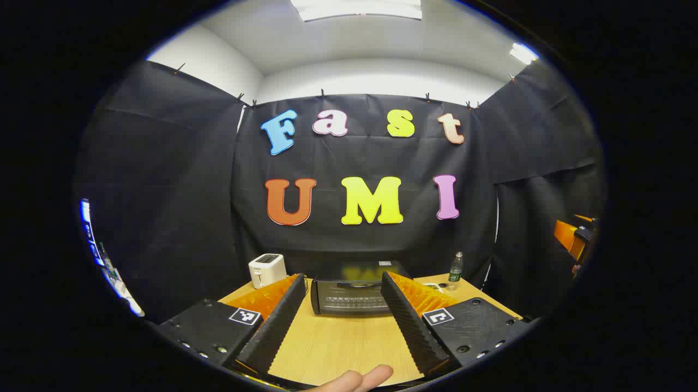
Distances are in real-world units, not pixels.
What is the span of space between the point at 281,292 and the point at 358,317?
0.56 m

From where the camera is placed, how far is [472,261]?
821 millimetres

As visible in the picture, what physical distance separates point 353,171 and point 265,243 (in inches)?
26.75

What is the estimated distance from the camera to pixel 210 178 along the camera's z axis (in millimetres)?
771

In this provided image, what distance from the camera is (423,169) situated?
3.010 feet

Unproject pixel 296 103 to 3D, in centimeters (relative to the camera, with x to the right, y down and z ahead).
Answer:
(-34.0, -73.6, 97.8)

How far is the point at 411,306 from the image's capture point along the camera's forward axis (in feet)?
0.26

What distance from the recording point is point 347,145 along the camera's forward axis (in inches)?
37.24

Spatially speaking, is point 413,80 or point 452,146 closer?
point 452,146

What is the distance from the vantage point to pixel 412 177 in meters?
0.93

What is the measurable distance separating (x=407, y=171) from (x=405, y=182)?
75 millimetres

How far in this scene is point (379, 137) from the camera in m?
0.95

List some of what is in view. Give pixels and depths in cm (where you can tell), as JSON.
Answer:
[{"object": "black electric oven", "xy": [351, 296], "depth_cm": 47.4}, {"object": "wooden table", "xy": [338, 343]}, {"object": "white toaster", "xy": [267, 269], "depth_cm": 61.0}, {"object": "clear bottle", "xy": [456, 270]}]

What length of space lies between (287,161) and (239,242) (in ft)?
2.10

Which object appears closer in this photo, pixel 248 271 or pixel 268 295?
pixel 268 295

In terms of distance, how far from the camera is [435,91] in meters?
1.03

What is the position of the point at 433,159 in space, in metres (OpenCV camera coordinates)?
(0.511, -0.265, 0.913)

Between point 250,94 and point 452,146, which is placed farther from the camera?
point 250,94
